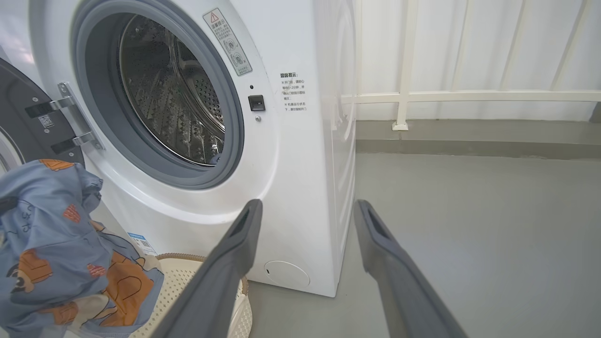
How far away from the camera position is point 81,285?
22.8cm

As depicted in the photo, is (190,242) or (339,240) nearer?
(339,240)

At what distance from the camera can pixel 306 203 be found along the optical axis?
1.213 ft

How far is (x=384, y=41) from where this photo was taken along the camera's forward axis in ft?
3.181

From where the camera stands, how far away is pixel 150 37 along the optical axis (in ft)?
1.879

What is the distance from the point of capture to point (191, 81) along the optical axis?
0.721 meters

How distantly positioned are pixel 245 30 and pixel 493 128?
120.7 cm

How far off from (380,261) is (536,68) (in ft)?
4.190

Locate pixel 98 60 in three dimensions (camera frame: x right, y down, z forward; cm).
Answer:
(-35.0, -19.0, 39.3)

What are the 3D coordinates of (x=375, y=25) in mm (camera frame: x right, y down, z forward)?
(320, -595, 948)

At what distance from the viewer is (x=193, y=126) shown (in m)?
0.678

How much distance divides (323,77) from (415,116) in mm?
1102

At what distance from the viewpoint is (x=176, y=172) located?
18.80 inches

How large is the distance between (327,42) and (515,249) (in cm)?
69.3

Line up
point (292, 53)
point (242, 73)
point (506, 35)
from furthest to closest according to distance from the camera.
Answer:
1. point (506, 35)
2. point (242, 73)
3. point (292, 53)

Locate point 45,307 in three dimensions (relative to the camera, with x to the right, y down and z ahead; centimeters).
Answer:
(-23.8, 13.1, 20.3)

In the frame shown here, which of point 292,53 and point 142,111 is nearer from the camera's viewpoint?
point 292,53

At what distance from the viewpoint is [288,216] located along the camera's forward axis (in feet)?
1.315

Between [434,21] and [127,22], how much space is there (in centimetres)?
102.9

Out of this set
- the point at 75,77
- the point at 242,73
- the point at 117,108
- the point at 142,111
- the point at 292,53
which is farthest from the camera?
the point at 142,111

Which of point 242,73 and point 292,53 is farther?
point 242,73

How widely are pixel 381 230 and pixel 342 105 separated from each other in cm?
35.9

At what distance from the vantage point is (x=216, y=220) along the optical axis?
0.480 metres
